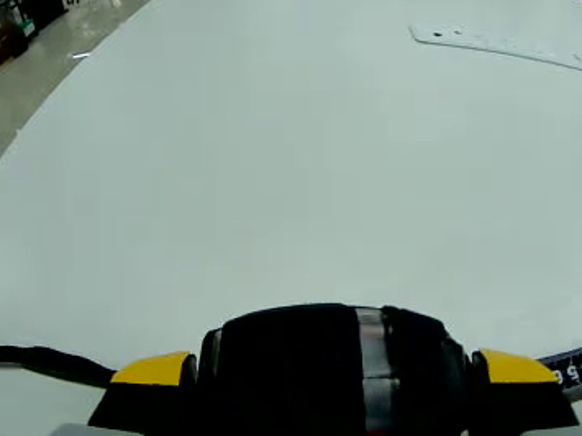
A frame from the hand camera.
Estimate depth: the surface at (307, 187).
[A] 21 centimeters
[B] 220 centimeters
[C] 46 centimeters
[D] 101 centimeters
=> [A] 21 centimeters
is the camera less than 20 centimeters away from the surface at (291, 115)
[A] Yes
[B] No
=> [B] No
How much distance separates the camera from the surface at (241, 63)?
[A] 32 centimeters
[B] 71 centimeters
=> [A] 32 centimeters
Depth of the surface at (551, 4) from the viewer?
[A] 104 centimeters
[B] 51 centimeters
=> [B] 51 centimeters
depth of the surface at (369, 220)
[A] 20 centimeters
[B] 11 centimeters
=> [A] 20 centimeters
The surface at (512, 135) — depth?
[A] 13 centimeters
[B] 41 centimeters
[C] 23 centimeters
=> [C] 23 centimeters
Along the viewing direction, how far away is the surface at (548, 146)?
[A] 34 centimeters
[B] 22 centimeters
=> [B] 22 centimeters
